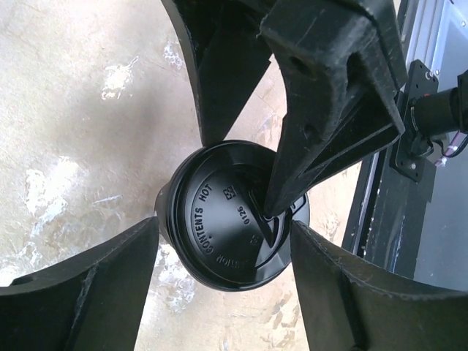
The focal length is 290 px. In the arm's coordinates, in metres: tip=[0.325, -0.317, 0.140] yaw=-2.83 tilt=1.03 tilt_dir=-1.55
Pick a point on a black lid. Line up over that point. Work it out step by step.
Black lid: at (235, 248)
Spot straight below the gripper: (217, 224)
Gap right in the picture ≈ 0.010 m
Gap up in the picture ≈ -0.014 m
Picture right, in the arm's axes = (cos(yaw), sin(yaw)) = (cos(-2.83), sin(-2.83)) = (-0.952, -0.307)
Picture up, in the arm's axes = (-sin(yaw), cos(yaw)) = (0.307, -0.952)
Move = gap right × picture right + gap up × picture up = 0.010 × (-0.952, -0.307) + (-0.014) × (0.307, -0.952) = (-0.014, 0.010) m
Goal = tip + move = (0.325, -0.317) + (-0.014, 0.010) = (0.311, -0.307) m
Length of the move = √((-0.014)² + 0.010²) = 0.017 m
Lined up already (within 0.02 m)? 0.017 < 0.02, so yes
